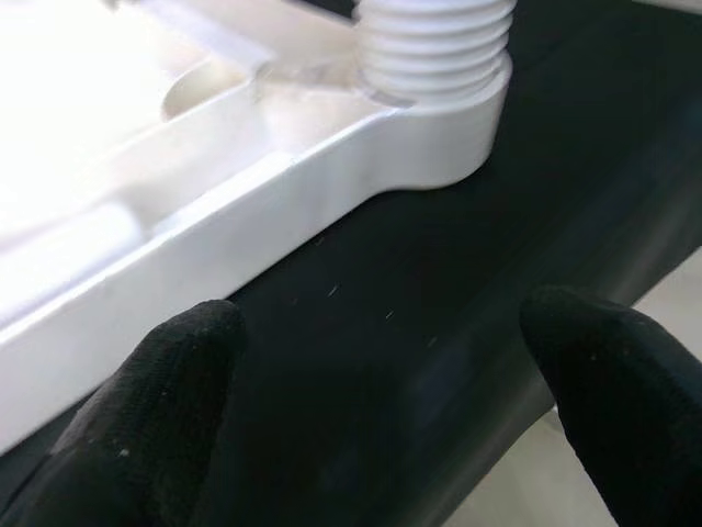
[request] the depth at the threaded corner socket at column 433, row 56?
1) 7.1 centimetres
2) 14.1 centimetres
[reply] 2) 14.1 centimetres
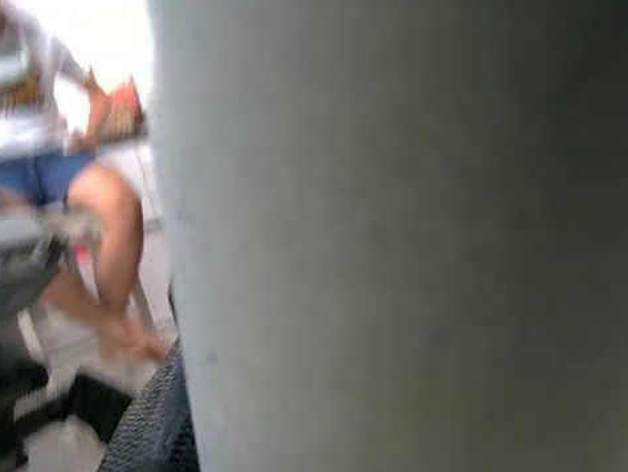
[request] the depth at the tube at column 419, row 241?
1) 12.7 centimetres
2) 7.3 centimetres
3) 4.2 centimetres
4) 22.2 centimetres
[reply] 3) 4.2 centimetres
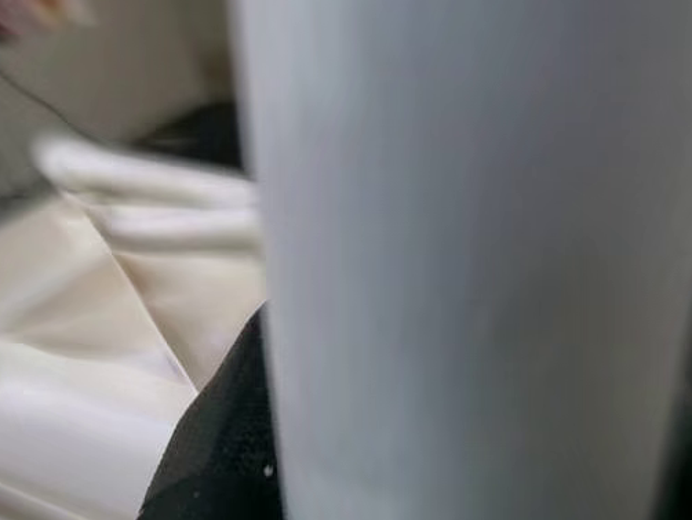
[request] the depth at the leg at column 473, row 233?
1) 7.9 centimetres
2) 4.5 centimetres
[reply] 2) 4.5 centimetres
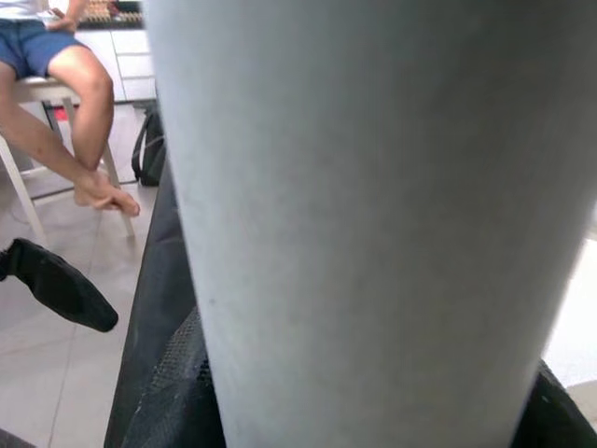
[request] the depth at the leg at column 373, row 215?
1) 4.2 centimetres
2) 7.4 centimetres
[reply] 1) 4.2 centimetres
